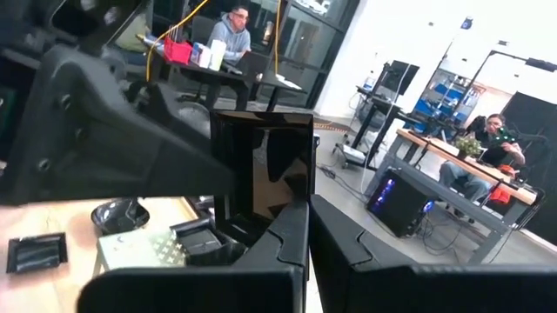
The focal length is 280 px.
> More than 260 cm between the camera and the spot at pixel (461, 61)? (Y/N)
Y
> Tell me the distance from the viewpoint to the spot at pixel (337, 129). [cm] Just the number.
522
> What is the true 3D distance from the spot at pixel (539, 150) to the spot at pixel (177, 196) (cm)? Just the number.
455
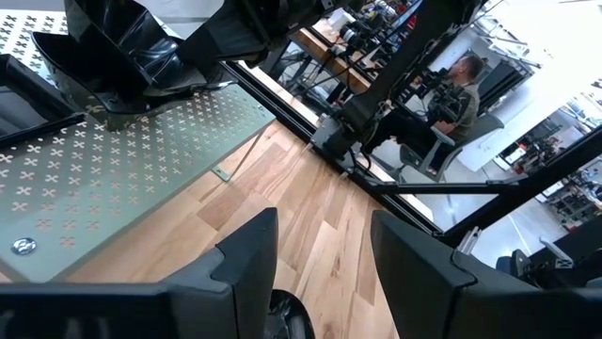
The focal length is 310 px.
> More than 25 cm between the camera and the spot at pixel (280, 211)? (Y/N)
Y
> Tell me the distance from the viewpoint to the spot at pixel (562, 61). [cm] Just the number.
413
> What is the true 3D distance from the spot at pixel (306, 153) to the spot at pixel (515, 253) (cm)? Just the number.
203
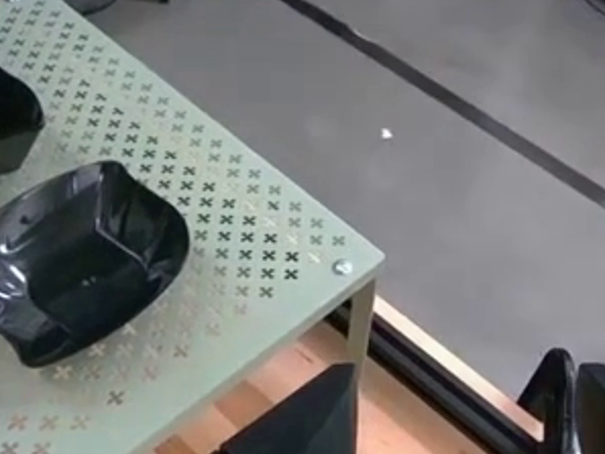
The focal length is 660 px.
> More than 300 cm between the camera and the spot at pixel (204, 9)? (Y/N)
N
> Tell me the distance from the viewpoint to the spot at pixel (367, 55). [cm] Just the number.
224
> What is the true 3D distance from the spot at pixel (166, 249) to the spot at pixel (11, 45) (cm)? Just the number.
20
